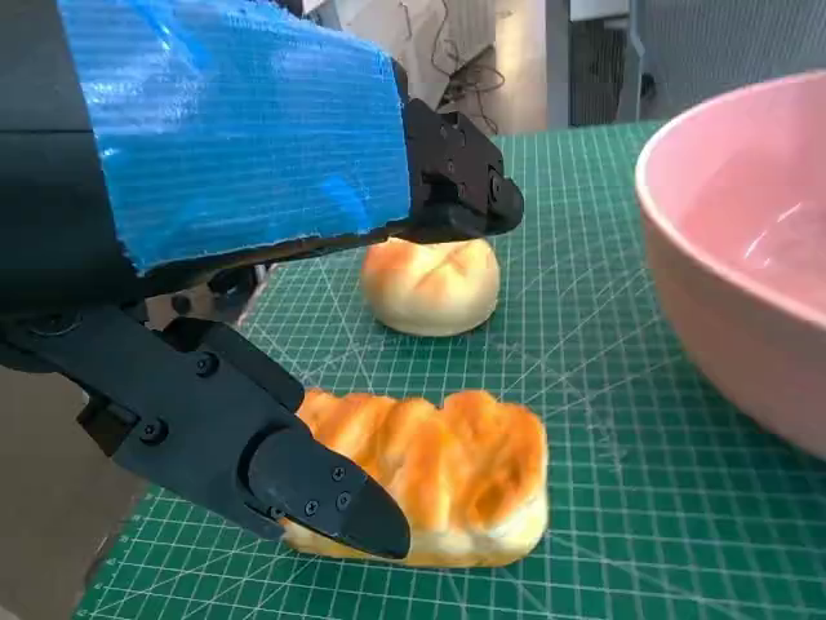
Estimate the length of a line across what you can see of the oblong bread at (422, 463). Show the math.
Real size ≈ 5.5 cm
Edge pixels: (422, 566), (423, 399)
Size in the image = √((423 − 422)² + (566 − 399)²) = 167 px
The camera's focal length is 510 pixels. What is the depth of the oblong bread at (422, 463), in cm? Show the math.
Distance = focal length × real size / size in the image = 510 × 5.5 / 167 = 16.8 cm
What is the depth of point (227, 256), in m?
0.07
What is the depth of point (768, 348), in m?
0.14
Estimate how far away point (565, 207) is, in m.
0.35
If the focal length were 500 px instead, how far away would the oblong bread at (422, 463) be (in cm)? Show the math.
Distance = focal length × real size / size in the image = 500 × 5.5 / 167 = 16.5 cm
